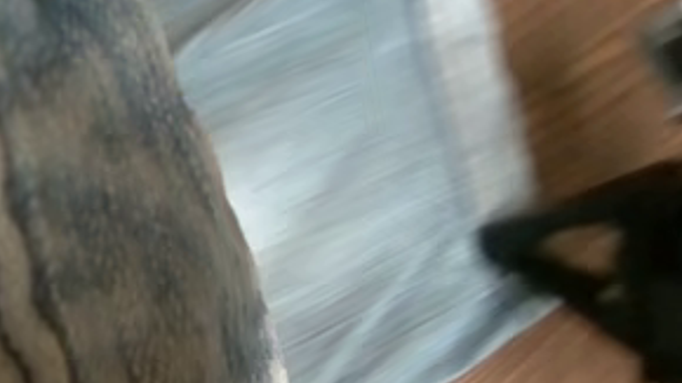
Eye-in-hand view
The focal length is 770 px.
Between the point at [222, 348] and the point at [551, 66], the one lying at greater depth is the point at [551, 66].
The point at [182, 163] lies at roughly 0.09 meters from the camera.
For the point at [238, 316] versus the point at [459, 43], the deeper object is the point at [459, 43].
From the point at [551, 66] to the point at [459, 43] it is 0.05 meters.
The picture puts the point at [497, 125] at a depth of 0.36 meters.
